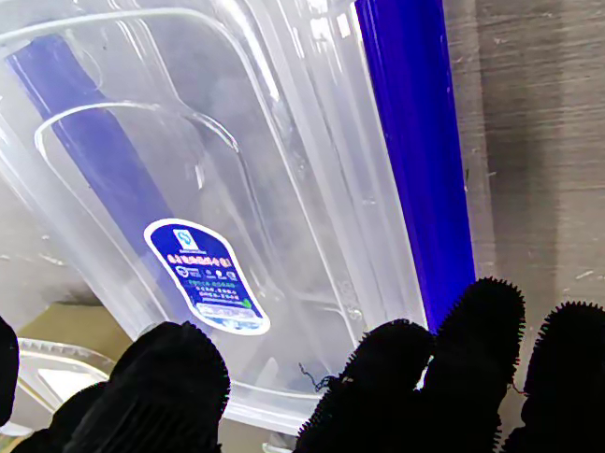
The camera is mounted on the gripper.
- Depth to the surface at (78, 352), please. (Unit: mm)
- Roughly 367 mm from the viewpoint.
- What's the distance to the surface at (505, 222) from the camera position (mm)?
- Its depth is about 199 mm.
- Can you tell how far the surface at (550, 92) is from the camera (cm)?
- Roughly 16.1 cm from the viewpoint.
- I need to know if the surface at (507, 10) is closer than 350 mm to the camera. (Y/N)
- Y
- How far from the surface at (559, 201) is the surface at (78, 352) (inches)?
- Estimated: 12.8 in.
